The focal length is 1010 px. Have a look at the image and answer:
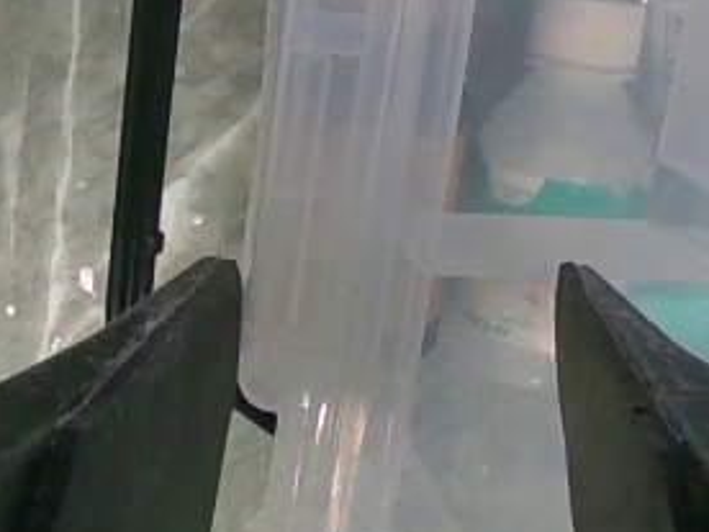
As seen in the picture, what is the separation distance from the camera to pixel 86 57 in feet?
0.814

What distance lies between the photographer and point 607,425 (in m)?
0.100

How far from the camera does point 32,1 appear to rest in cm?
24.0

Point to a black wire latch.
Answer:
(155, 52)

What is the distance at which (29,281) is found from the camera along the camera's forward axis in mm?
265

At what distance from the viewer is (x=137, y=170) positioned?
0.851 ft

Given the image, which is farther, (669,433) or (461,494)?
(461,494)

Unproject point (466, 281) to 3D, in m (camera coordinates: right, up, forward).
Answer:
(0.017, -0.002, 0.150)

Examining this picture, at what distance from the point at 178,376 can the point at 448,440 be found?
62 millimetres

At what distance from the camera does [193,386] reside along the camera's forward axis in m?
0.115

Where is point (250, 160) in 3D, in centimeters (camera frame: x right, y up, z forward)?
(-2.7, 2.8, 26.7)

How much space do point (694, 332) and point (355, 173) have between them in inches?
2.59

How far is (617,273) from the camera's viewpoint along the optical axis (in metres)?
0.154

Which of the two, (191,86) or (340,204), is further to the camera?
(191,86)

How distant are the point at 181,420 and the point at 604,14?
3.11 inches

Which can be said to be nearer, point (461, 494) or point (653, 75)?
point (653, 75)

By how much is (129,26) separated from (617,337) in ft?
0.577

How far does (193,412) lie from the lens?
11.5 cm
